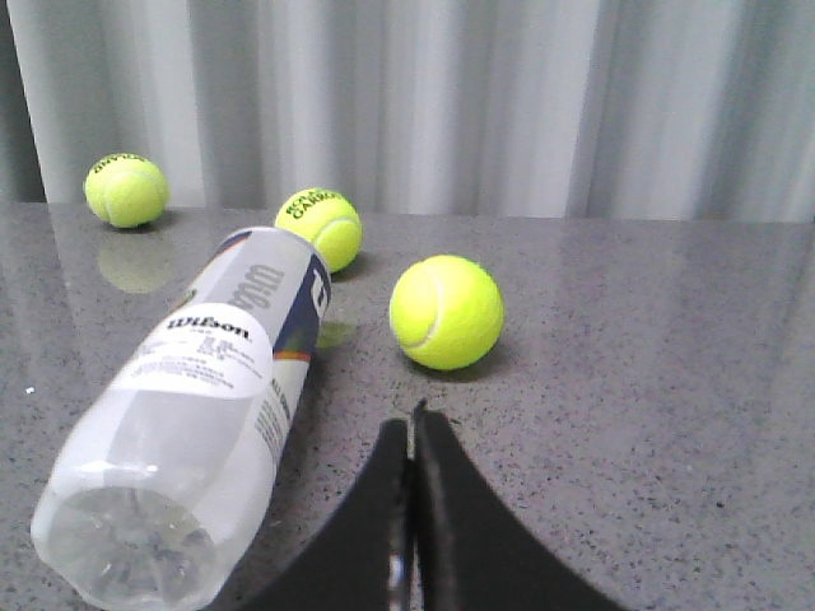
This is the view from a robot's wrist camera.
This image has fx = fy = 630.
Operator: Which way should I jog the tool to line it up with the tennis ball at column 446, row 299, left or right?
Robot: Right.
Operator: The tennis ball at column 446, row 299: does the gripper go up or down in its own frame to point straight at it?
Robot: Down.
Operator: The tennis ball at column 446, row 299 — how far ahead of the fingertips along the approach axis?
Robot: 0.225 m.
